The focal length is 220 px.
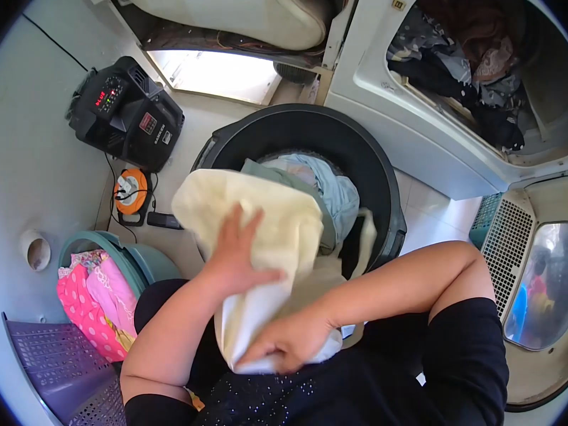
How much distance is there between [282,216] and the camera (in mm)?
384

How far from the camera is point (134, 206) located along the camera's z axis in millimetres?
700

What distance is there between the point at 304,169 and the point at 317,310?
0.552 metres

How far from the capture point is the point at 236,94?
0.801m

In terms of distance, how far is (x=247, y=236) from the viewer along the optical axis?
1.101 ft

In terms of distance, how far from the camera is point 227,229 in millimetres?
350

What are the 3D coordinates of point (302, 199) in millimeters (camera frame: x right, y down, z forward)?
(34, -24, 391)

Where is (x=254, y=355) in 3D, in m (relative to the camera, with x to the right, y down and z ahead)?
(-0.038, 0.178, 0.230)

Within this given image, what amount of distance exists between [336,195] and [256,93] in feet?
1.732

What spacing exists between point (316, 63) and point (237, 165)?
44.7 centimetres

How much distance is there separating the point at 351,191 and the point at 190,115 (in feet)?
2.386

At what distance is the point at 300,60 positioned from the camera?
44.9 cm

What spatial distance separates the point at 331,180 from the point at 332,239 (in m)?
0.194

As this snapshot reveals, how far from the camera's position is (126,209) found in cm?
70.0

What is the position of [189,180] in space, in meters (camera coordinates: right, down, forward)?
(-0.183, -0.064, 0.393)

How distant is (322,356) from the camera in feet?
0.809

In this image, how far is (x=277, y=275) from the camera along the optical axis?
33.1cm

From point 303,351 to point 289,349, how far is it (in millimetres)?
16
